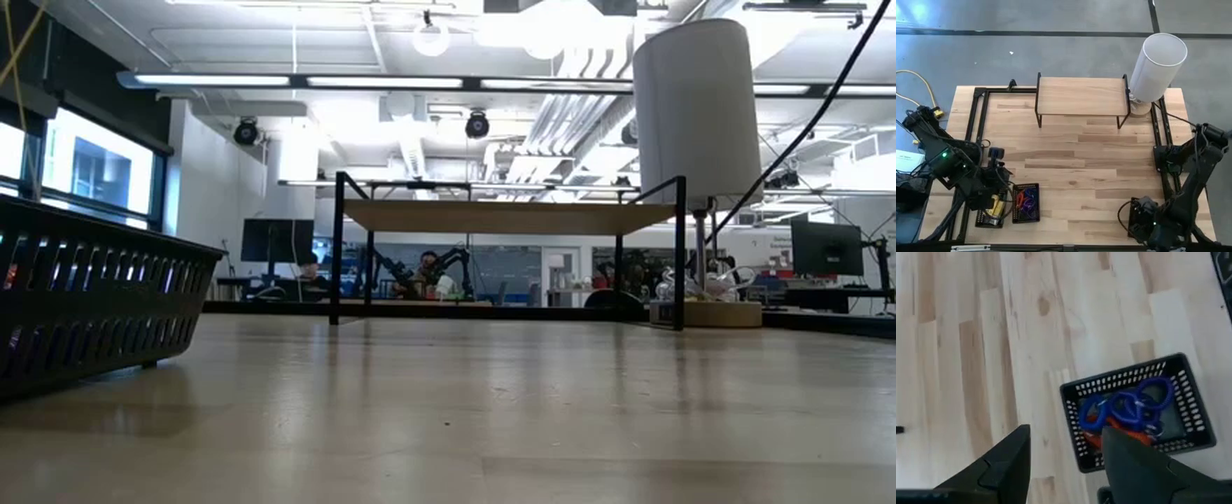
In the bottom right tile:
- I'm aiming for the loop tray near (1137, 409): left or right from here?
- Right.
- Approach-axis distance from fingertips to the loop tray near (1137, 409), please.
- Looks like 200mm.
